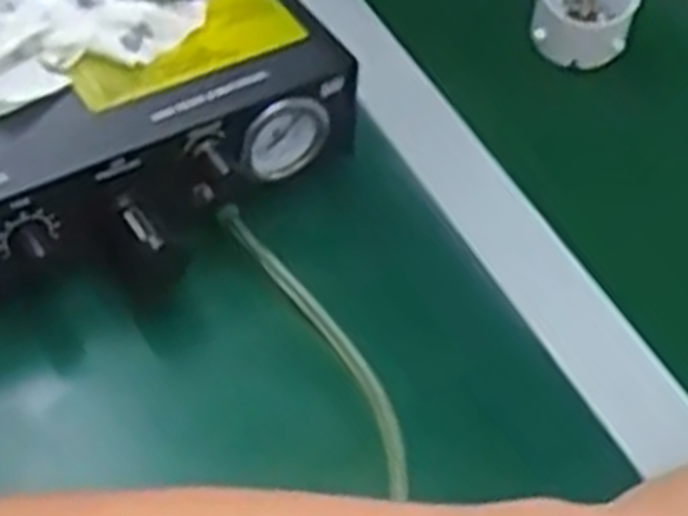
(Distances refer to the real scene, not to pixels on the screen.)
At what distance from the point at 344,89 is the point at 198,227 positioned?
0.305ft

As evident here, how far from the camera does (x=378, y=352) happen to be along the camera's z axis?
62.3 centimetres

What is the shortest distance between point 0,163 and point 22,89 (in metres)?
0.051

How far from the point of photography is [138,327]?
1.718 ft

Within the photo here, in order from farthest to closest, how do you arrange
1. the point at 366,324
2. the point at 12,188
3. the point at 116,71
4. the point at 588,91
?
the point at 588,91, the point at 366,324, the point at 116,71, the point at 12,188

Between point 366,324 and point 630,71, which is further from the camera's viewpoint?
point 630,71

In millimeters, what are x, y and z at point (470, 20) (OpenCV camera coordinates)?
(104, -196, 1011)

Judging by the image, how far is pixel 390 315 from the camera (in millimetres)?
615

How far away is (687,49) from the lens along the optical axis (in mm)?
1099

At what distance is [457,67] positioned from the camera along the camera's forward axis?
3.394 feet

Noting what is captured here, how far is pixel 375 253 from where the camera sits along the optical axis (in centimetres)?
59.7

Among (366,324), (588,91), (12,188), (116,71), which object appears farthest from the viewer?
(588,91)

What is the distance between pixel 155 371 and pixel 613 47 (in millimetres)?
309

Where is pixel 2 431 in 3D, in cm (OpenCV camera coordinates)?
(-15.3, 7.8, 52.6)

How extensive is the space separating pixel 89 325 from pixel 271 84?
0.438 feet

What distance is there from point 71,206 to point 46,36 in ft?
0.275

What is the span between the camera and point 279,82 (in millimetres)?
535

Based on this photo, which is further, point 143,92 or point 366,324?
point 366,324

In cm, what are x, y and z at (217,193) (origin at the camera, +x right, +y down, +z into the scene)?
(-5.7, -2.9, 53.8)

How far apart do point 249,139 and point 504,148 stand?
23.38 inches

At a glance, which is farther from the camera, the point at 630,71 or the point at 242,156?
the point at 630,71

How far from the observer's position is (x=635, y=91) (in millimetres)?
1114

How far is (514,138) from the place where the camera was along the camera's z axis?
109.0 centimetres
